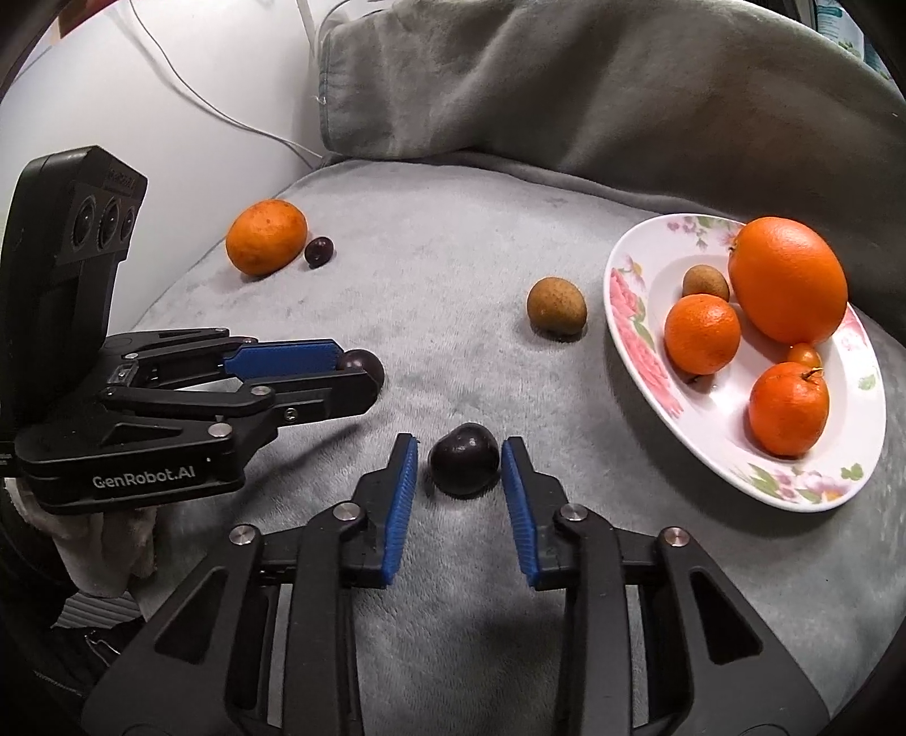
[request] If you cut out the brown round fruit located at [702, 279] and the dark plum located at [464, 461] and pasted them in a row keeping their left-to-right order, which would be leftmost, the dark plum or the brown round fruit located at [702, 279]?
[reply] The dark plum.
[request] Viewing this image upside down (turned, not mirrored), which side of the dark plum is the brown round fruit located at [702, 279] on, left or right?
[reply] Left.
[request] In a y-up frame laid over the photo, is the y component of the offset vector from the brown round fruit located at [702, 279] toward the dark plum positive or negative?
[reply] Negative.
